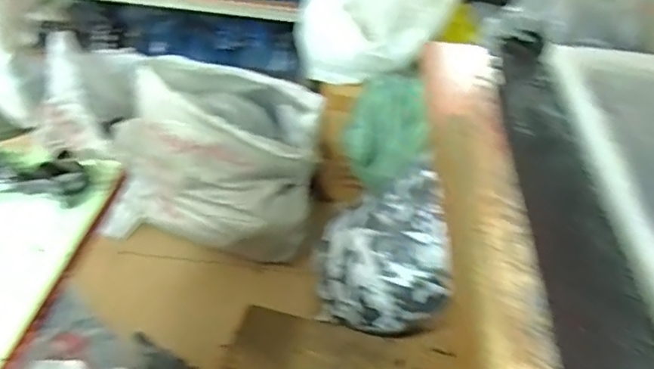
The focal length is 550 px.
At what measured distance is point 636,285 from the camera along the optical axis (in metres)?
0.657

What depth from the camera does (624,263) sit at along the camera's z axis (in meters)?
0.680

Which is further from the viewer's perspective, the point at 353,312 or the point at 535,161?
the point at 353,312

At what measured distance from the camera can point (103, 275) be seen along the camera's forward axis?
5.898 feet

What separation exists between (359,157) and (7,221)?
109.8cm

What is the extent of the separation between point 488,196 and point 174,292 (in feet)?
4.622

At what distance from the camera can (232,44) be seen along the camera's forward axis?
2005 millimetres

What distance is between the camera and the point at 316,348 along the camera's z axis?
1579 millimetres

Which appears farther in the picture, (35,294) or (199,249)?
(199,249)

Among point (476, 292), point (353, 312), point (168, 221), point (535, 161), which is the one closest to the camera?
point (476, 292)

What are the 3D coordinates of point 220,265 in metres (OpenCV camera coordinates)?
(-0.375, 0.285, 1.936)

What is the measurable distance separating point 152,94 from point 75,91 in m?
0.295

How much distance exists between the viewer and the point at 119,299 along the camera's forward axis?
179.9 centimetres

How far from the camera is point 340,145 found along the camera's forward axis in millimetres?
1995

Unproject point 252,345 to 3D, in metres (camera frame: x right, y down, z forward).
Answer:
(-0.211, 0.457, 1.561)

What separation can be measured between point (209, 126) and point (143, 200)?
1.497 feet

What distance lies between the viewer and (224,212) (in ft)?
5.996

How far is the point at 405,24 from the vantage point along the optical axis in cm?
166.6

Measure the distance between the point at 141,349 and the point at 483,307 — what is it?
1143 millimetres

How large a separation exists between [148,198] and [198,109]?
44.3cm

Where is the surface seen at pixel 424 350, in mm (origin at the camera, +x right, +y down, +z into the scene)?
(279, 477, 1587)

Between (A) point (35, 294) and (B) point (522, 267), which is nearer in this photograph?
(B) point (522, 267)

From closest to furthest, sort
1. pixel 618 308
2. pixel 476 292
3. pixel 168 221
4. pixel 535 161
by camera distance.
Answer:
pixel 476 292 → pixel 618 308 → pixel 535 161 → pixel 168 221
